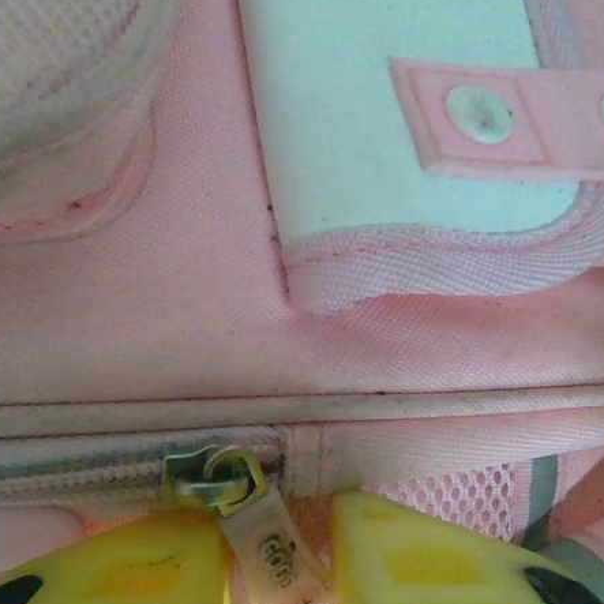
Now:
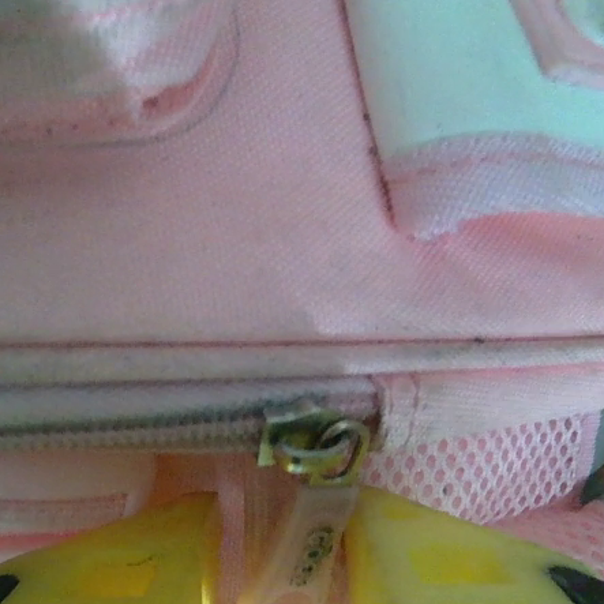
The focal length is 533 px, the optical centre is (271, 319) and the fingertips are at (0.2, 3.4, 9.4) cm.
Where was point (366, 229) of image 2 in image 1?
[265, 306]
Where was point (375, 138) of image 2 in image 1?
[277, 227]
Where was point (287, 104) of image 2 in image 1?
[196, 200]
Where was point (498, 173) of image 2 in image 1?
[375, 262]
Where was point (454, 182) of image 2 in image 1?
[336, 270]
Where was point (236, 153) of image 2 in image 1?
[149, 245]
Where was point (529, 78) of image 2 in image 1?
[410, 174]
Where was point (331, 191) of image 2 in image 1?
[234, 274]
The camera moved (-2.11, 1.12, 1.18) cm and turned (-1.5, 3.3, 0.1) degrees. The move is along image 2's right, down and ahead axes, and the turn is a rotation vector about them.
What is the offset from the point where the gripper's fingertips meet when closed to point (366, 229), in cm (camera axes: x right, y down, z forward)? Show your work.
Same point in image 1: (265, 306)
Lens distortion: small
With the camera's turn undone = (265, 306) rotated by (1.5, -3.3, -0.1) degrees = (234, 292)
Shift in x = 234 - 366 = -132 px
Pixels from centre = 234 - 271 = -37 px
Depth = (focal length * move right - pixels from centre * move ahead) / shift = (533 * (-2.11) - (-37) * 1.18) / (-132) = (-1124.63 - (-43.66)) / (-132) = -1080.97 / (-132) = 8.2 cm
Right of the camera = (x - centre x) * depth / focal length = (366 - 271) * 8.2 / 533 = 1.5 cm
Down from the camera = (y - centre y) * depth / focal length = (229 - 319) * 8.2 / 533 = -1.4 cm
From the fingertips = (right, down, depth) - fingertips = (1.5, -1.4, 8.2) - (0.2, 3.4, 9.4) = (1.3, -4.8, -1.2) cm
If I closed now, would that point be between the fingertips? no
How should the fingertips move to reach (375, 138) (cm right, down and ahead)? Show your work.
Same point in image 1: (277, 227)
Lens distortion: small
With the camera's turn undone = (277, 227) rotated by (1.5, -3.3, -0.1) degrees = (246, 212)
Shift in x = 246 - 375 = -129 px
Pixels from centre = 246 - 271 = -25 px
Depth = (focal length * move right - pixels from centre * move ahead) / shift = (533 * (-2.11) - (-25) * 1.18) / (-129) = (-1124.63 - (-29.5)) / (-129) = -1095.13 / (-129) = 8.5 cm
Right of the camera = (x - centre x) * depth / focal length = (375 - 271) * 8.5 / 533 = 1.7 cm
Down from the camera = (y - centre y) * depth / focal length = (138 - 319) * 8.5 / 533 = -2.9 cm
From the fingertips = (right, down, depth) - fingertips = (1.7, -2.9, 8.5) - (0.2, 3.4, 9.4) = (1.5, -6.3, -0.9) cm
If I closed now, would that point be between the fingertips? no
